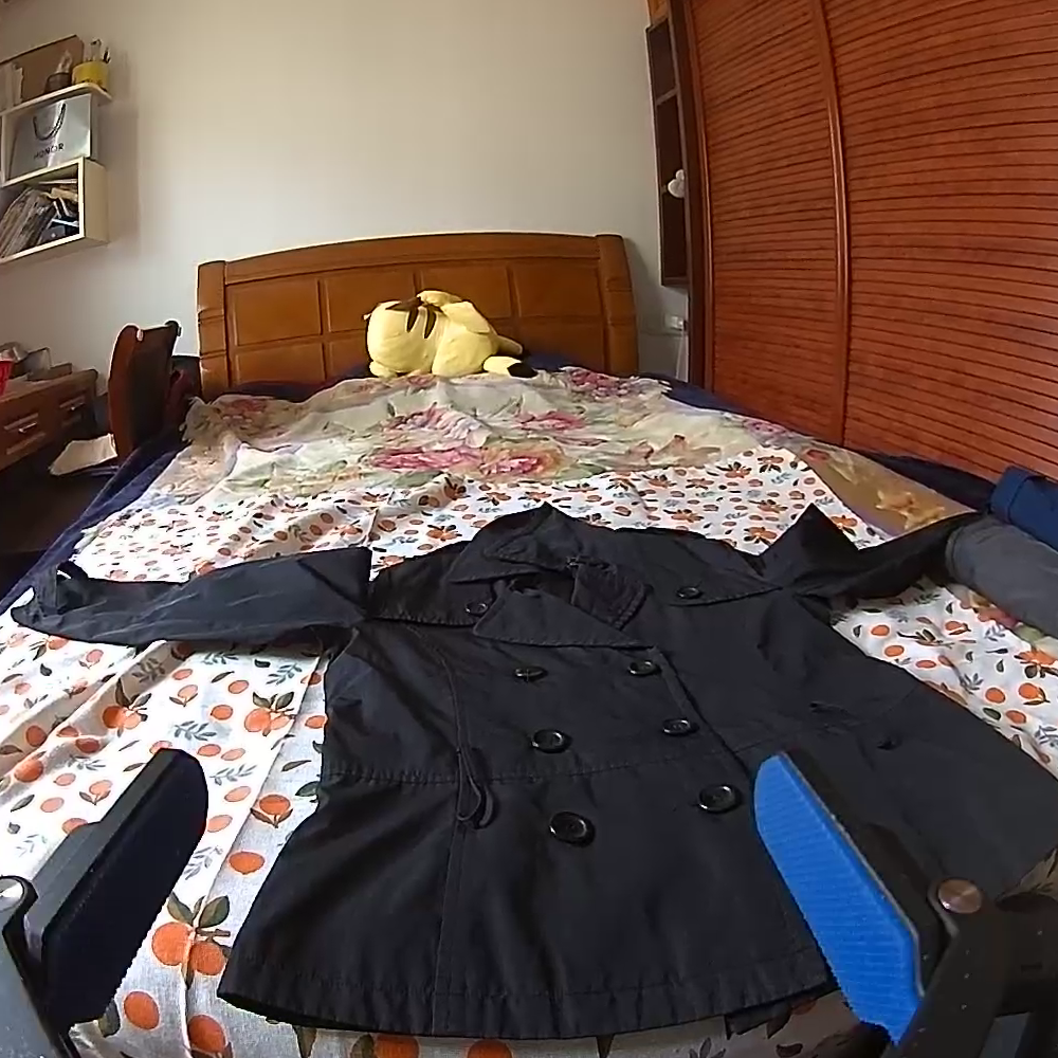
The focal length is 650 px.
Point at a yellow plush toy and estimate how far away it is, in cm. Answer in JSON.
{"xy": [432, 334], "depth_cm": 174.5}
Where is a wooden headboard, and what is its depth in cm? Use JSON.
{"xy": [285, 315], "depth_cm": 184.5}
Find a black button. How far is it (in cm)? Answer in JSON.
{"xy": [567, 826], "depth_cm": 33.4}
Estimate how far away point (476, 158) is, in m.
1.816
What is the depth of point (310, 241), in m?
1.847
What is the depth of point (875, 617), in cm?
56.2
